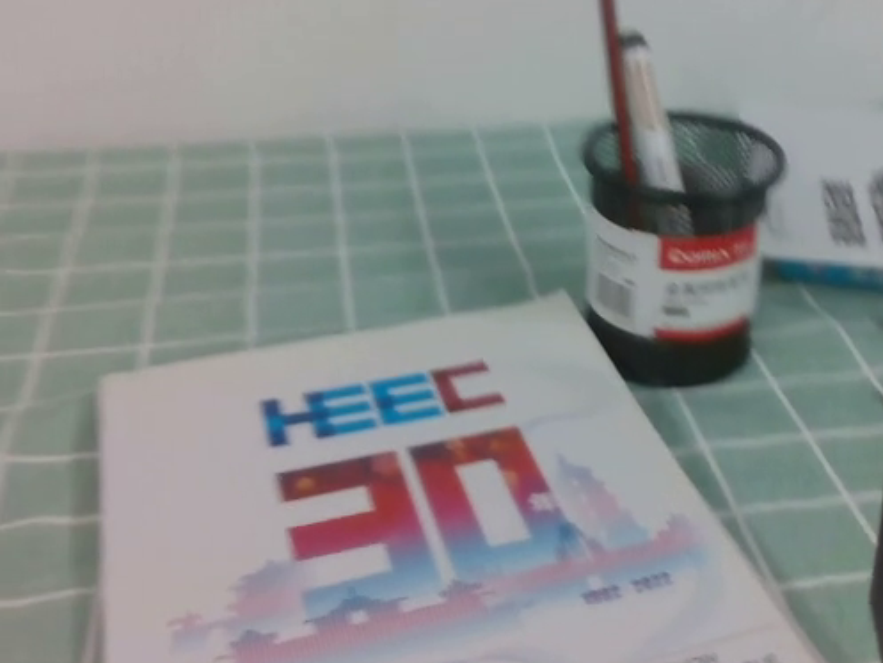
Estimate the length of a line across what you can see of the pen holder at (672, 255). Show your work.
Physical size ~ 13.1 cm
Edge pixels: (684, 112), (684, 384)
Apparent size = 384 - 112 = 272 px
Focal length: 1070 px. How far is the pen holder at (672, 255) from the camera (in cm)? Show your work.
Depth = focal length * physical size / apparent size = 1070 * 13.1 / 272 = 51.5 cm
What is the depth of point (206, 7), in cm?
68.4
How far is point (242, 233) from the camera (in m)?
0.626
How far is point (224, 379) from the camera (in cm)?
47.5
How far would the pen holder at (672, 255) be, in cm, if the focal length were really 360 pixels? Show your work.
Depth = focal length * physical size / apparent size = 360 * 13.1 / 272 = 17.3 cm
